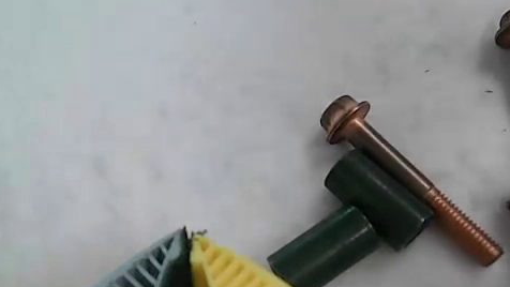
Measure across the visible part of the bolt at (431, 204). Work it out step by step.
Actual size ~ 7.9 cm
Opposite edges: (331, 104), (490, 263)
Size in pixels = sqrt((490 - 331)**2 + (263 - 104)**2) = 225 px
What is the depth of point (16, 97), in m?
0.240
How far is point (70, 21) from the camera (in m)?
0.253
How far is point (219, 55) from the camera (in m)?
0.229
